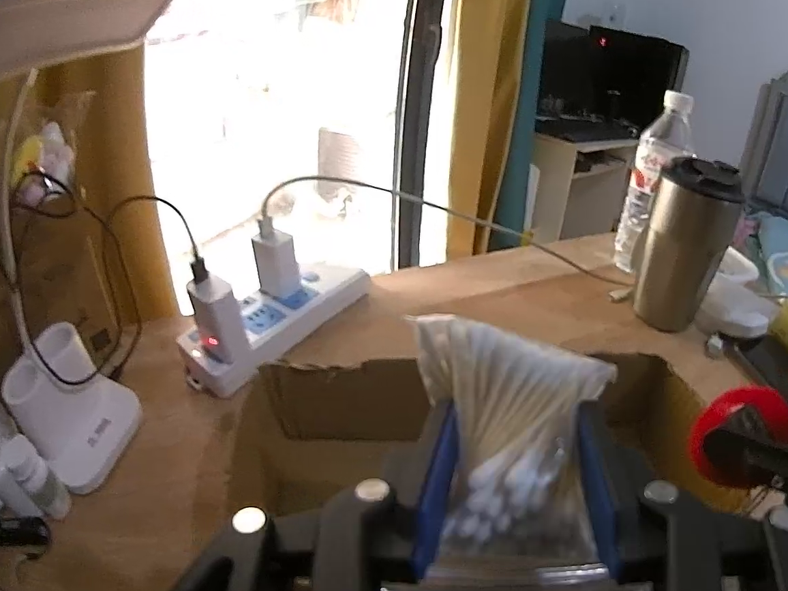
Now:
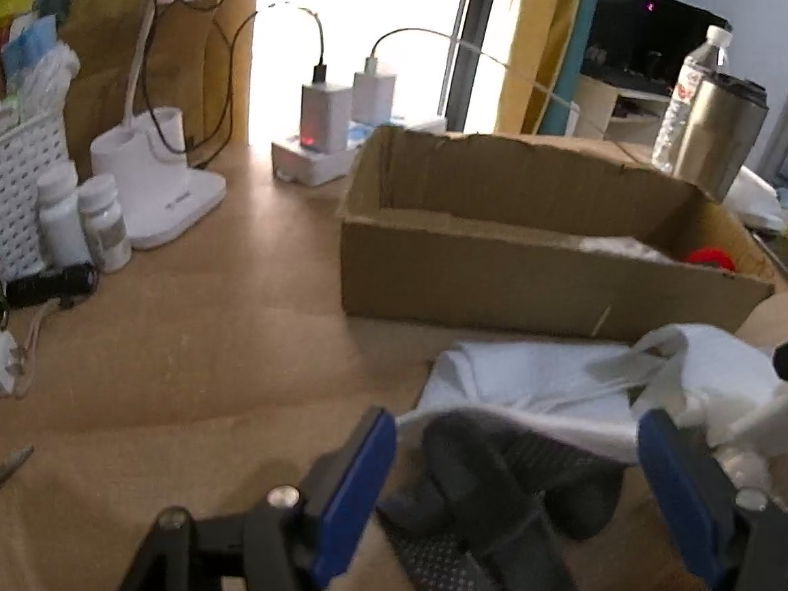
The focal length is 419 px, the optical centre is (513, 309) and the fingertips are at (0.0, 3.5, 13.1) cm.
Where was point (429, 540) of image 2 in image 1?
out of view
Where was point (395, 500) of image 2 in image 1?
out of view
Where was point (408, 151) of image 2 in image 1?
[297, 388]
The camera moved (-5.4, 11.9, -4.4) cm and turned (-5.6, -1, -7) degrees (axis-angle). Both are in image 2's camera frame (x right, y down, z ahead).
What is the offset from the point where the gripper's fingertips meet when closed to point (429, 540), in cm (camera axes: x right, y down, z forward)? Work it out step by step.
In image 1: out of view, so can't triangulate
Depth by eye ≈ 13.5 cm
Right of the camera ≈ -3.1 cm
Down from the camera ≈ 8.5 cm
Offset = (right, down, depth) − fingertips = (-3.1, 8.5, 13.5) − (0.0, 3.5, 13.1) = (-3.1, 5.0, 0.4) cm
Between the fingers? no
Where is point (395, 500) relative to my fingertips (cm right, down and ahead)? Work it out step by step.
In image 1: out of view, so can't triangulate
Depth by eye ≈ 14.1 cm
Right of the camera ≈ -4.4 cm
Down from the camera ≈ 7.2 cm
Offset = (right, down, depth) − fingertips = (-4.4, 7.2, 14.1) − (0.0, 3.5, 13.1) = (-4.4, 3.7, 1.0) cm
Between the fingers? no
